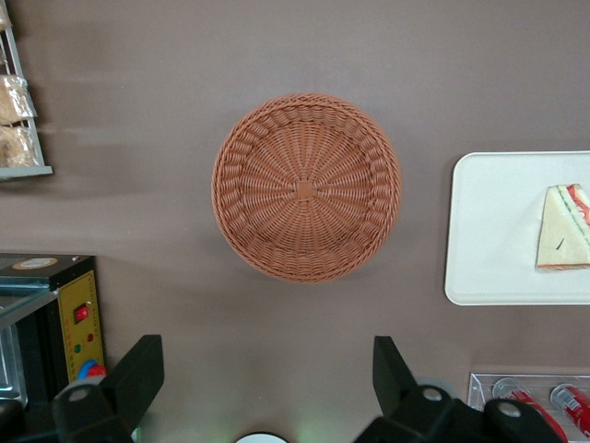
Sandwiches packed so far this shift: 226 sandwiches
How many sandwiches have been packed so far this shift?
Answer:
226 sandwiches
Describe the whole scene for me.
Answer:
A round brown wicker basket sits empty in the middle of a grey-brown surface, with a white tray holding a sandwich wedge to its right. On the left are a rack of bagged food and a black appliance with a yellow control panel. Red cans lie in a clear container at the lower right, and the gripper's black fingers show at the bottom.
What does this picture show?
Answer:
It shows a tabletop seen from above with an empty woven basket, a sandwich on a tray, some red cans, bagged food and part of a small oven-like appliance.
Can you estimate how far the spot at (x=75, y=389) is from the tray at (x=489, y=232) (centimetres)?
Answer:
64.3 cm
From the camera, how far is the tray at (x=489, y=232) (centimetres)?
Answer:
61.1 cm
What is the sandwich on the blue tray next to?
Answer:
The tray is white, not blue, and the sandwich is the only thing seen on it.
